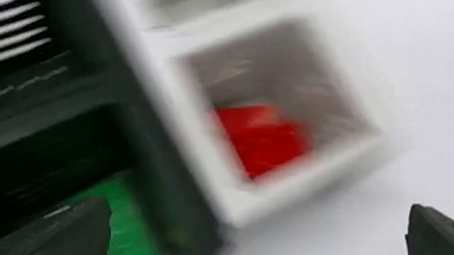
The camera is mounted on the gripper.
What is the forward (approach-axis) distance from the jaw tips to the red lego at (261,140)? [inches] 5.3 in
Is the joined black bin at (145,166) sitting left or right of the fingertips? left
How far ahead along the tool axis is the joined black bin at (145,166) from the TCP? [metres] 0.077 m
